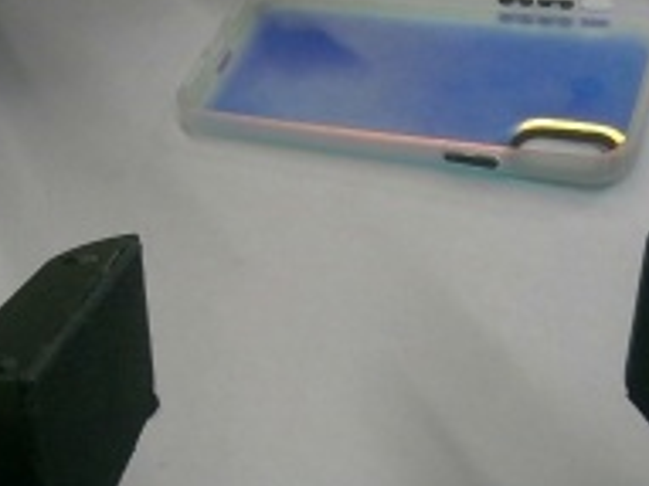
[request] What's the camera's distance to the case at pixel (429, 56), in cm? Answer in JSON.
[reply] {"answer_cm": 24.9}
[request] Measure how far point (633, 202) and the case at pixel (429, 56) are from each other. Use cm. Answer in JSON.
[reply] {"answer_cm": 8.8}
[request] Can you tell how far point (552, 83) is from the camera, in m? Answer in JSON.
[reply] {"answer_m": 0.228}
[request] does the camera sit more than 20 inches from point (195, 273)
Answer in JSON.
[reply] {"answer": false}
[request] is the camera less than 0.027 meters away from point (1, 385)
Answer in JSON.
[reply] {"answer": false}
